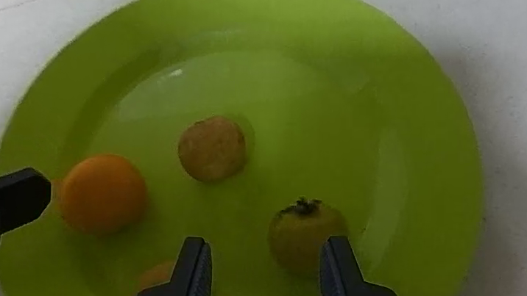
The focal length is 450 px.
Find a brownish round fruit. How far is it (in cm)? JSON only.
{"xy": [213, 148], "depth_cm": 18.2}
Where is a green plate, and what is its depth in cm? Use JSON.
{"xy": [406, 93], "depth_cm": 20.2}
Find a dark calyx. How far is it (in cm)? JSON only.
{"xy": [304, 206], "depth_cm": 16.3}
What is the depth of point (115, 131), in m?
0.216
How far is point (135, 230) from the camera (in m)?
0.188
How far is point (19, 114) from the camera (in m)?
0.209
